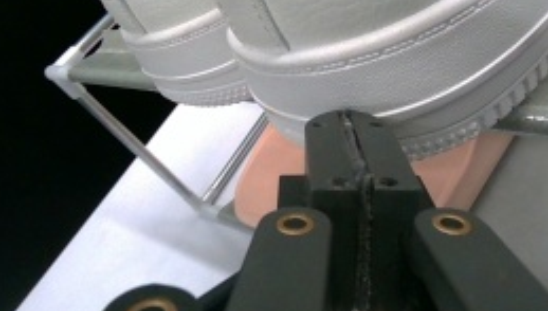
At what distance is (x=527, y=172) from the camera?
0.303 meters

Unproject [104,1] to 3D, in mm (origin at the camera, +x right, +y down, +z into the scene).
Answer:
(-59, -55, 162)

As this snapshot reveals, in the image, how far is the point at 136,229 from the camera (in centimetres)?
49.1

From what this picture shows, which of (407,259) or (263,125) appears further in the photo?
(263,125)

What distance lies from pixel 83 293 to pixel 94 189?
2.471 ft

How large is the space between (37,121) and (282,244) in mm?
1134

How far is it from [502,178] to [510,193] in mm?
13

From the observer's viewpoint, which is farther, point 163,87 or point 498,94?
point 163,87

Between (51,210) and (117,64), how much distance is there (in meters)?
0.959

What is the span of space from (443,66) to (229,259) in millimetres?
319

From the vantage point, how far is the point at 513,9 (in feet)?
0.331

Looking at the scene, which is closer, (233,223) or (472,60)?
(472,60)

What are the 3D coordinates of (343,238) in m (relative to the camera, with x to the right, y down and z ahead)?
(0.012, 0.014, 0.082)

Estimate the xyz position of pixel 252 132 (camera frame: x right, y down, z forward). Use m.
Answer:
(-0.021, -0.025, 0.484)

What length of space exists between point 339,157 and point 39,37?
1112 mm

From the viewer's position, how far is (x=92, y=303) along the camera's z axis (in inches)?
17.93

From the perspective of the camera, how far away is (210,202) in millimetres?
451

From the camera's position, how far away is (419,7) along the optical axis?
10.3cm

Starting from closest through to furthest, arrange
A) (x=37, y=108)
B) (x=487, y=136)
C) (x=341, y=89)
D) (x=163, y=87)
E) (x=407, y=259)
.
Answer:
(x=407, y=259), (x=341, y=89), (x=163, y=87), (x=487, y=136), (x=37, y=108)

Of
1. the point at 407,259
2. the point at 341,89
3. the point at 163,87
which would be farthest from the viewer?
the point at 163,87

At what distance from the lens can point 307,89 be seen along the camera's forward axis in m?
0.112

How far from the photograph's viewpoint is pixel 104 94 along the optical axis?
1172 millimetres

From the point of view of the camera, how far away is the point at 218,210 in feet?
1.426
